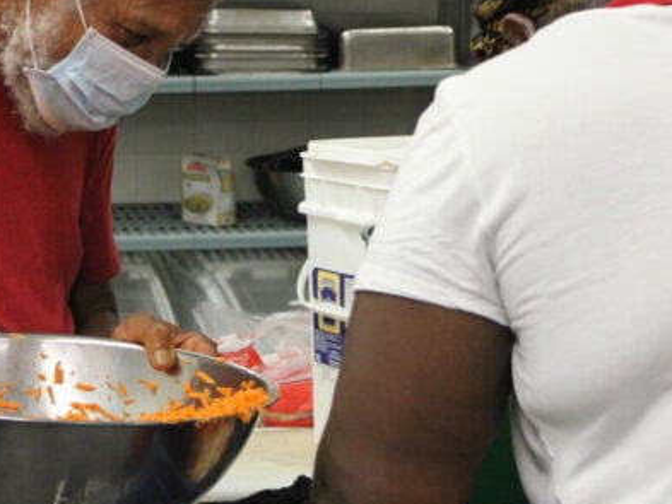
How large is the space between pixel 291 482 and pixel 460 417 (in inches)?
42.3

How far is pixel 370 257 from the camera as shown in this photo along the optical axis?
1.49 m

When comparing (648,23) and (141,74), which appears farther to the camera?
(141,74)

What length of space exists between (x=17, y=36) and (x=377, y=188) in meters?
0.66

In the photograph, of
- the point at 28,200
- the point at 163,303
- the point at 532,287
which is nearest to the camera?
the point at 532,287

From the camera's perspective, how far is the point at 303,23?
5.09 m

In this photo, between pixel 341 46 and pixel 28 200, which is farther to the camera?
pixel 341 46

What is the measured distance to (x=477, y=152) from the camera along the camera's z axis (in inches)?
56.7

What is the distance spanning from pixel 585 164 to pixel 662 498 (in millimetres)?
271

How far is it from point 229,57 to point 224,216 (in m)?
0.48

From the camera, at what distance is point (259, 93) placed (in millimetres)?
5657

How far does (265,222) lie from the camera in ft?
17.3

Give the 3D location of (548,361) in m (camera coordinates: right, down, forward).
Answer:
(0.17, 0.09, 1.45)

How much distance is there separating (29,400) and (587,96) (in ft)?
2.47

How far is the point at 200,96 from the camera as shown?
18.4ft

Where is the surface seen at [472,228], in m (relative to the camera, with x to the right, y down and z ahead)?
(0.11, -0.02, 1.44)

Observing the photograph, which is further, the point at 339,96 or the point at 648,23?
the point at 339,96

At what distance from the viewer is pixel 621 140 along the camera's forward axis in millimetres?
1428

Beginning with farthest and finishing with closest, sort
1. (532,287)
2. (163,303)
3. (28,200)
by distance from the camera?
(163,303) → (28,200) → (532,287)

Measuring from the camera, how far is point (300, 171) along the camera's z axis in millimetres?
5210

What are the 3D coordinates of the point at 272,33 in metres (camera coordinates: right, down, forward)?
(-0.18, -0.62, 5.07)

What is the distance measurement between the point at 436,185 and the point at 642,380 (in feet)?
0.74

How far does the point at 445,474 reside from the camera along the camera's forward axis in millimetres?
1506
